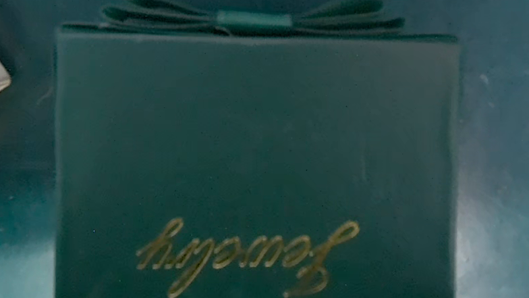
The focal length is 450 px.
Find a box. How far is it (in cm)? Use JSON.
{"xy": [256, 161], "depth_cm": 8.6}
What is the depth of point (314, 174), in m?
0.087
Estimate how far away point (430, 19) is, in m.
0.130
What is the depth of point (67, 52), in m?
0.087
